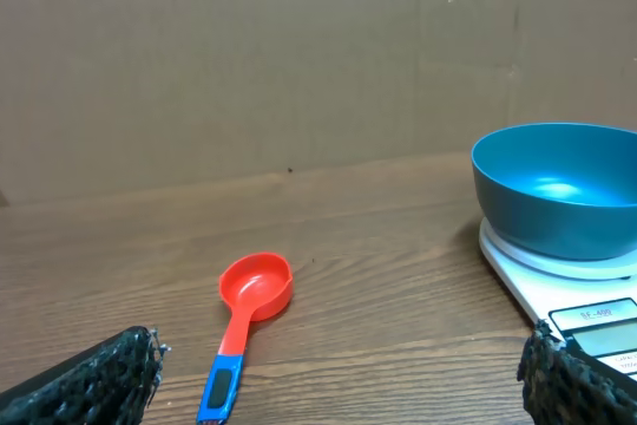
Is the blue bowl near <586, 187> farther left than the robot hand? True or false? False
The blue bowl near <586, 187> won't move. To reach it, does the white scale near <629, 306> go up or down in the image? Up
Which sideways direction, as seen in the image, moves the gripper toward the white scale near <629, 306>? Right
